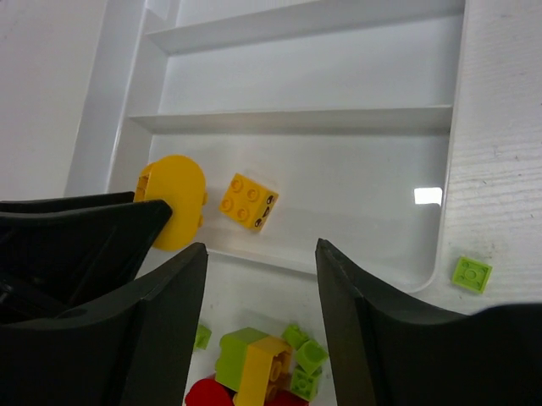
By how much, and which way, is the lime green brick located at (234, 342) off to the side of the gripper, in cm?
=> Roughly 2.0 cm left for the lime green brick located at (234, 342).
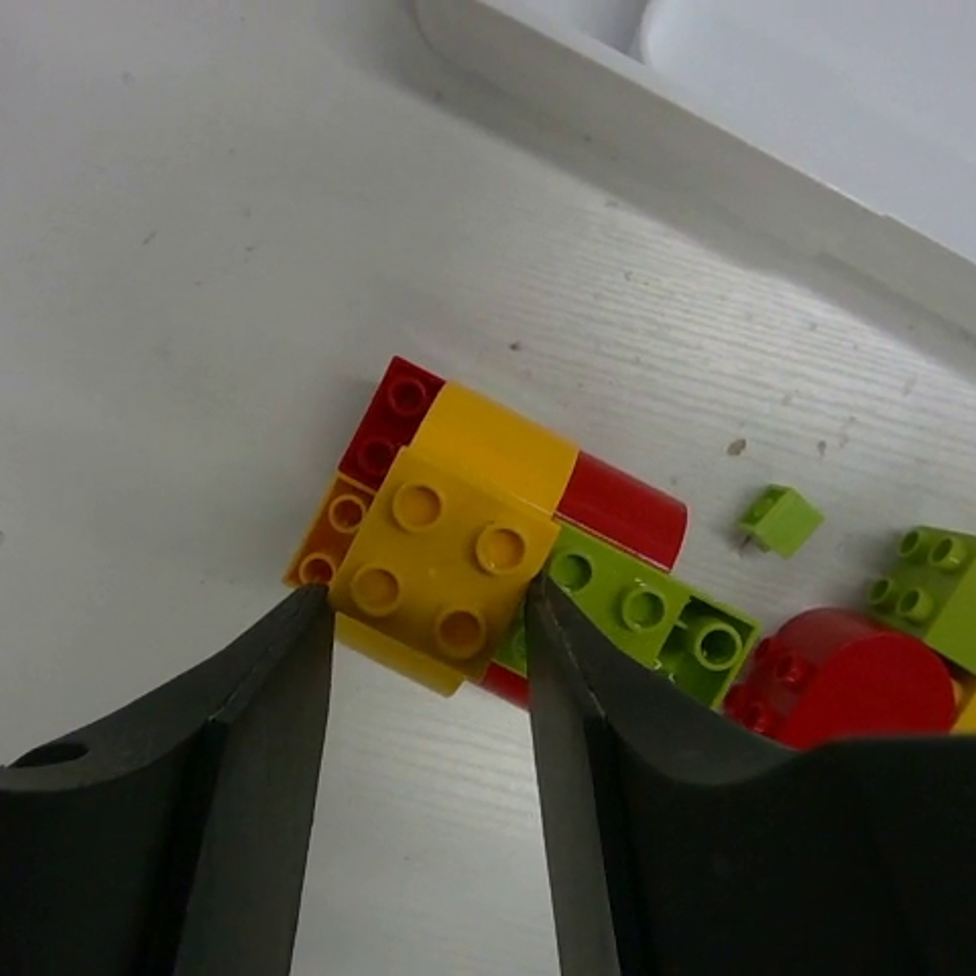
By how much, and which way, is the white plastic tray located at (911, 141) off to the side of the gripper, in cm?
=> Roughly 13.3 cm right for the white plastic tray located at (911, 141).
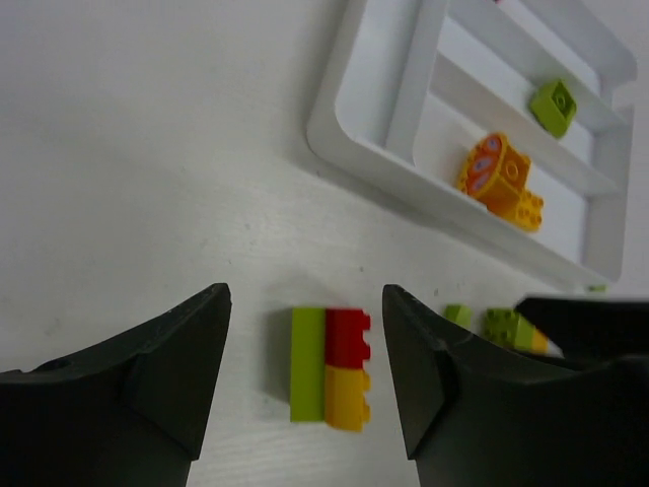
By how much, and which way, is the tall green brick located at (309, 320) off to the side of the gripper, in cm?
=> Roughly 0.3 cm left for the tall green brick located at (309, 320).
